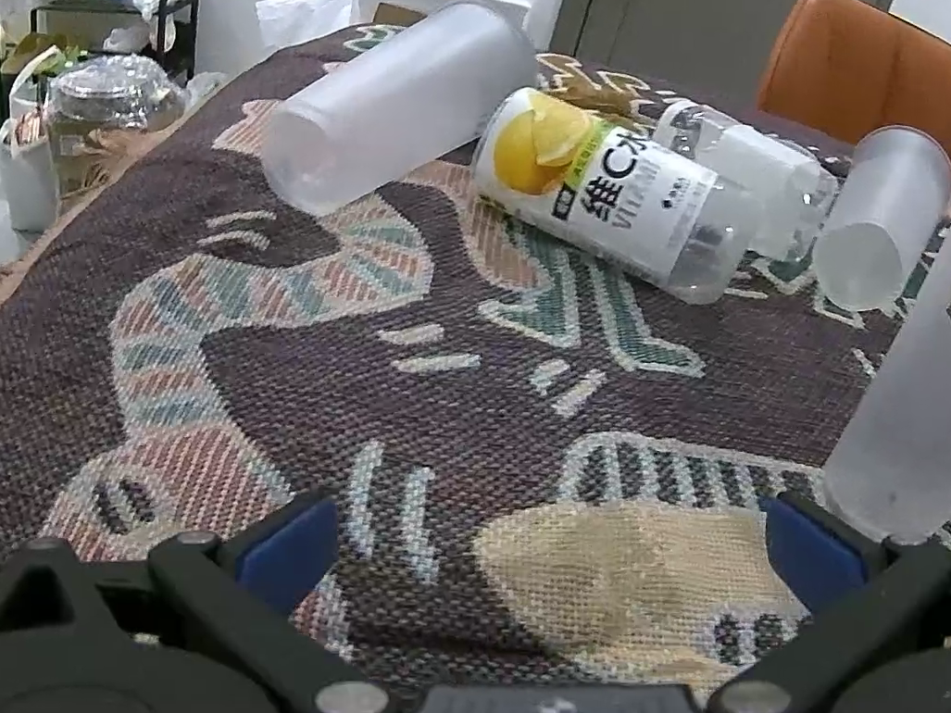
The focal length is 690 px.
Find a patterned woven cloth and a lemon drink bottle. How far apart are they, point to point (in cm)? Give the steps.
Patterned woven cloth: at (548, 449), depth: about 22.8 cm
Lemon drink bottle: at (589, 181), depth: about 29.3 cm
Offset in the image plane: about 10.6 cm
Depth offset = 29.3 - 22.8 = 6.5 cm
Distance = sqrt(offset in the image plane^2 + depth offset^2) = sqrt(10.6^2 + 6.5^2) = 12.4 cm
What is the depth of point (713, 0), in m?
1.62
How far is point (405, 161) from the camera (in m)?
0.32
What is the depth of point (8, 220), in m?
1.28
